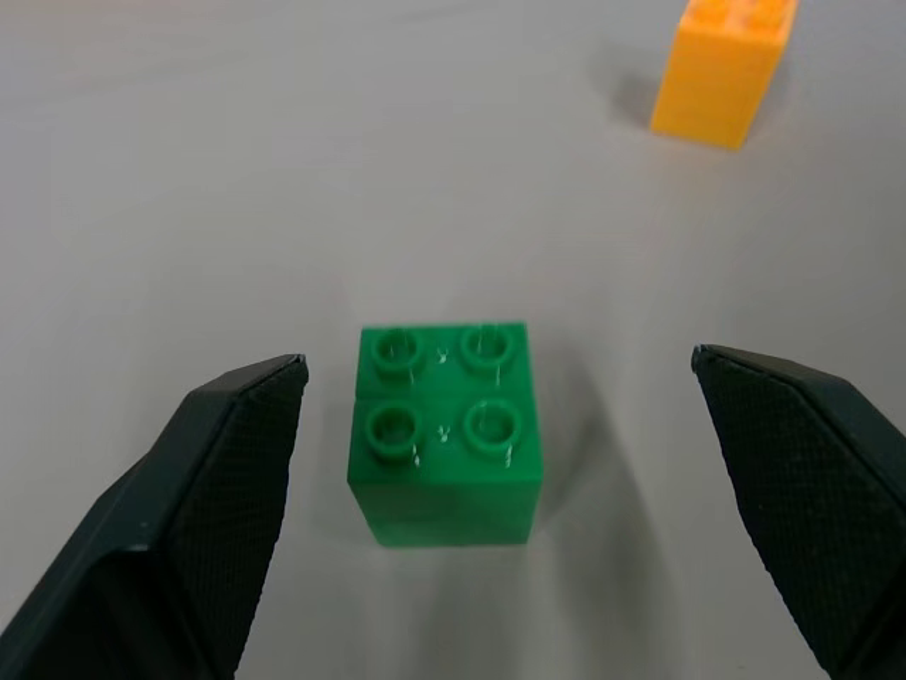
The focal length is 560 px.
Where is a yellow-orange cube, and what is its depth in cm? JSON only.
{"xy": [721, 72], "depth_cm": 17.1}
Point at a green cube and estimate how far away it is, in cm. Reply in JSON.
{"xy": [446, 432], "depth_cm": 9.9}
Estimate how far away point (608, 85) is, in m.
0.211
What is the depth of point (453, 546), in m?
0.118
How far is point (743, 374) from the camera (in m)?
0.084
